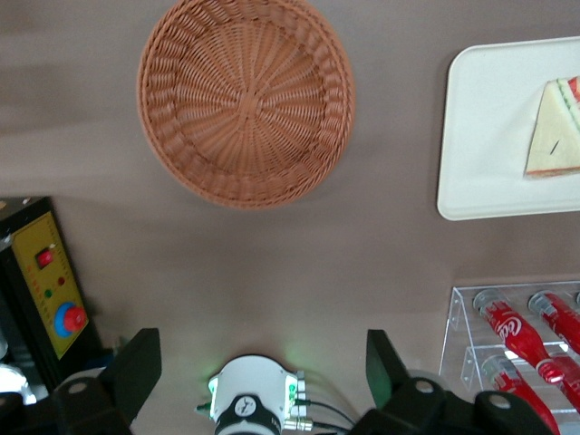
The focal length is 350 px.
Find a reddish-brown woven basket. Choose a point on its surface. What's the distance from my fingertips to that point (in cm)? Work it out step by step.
Where the fingertips would meet: at (266, 334), depth ≈ 16.3 cm
Reddish-brown woven basket: at (246, 85), depth ≈ 49.6 cm
Forward = object depth − fingertip depth = 49.6 − 16.3 = 33.3 cm
Right of the fingertips ≈ -5.2 cm
Down from the fingertips ≈ -24.6 cm
Distance = √(forward² + right² + down²) = √(33.3² + (-5.2)² + (-24.6)²) = 41.7 cm
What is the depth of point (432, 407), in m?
0.095
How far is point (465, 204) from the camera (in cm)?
59.0
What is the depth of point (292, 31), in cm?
46.5
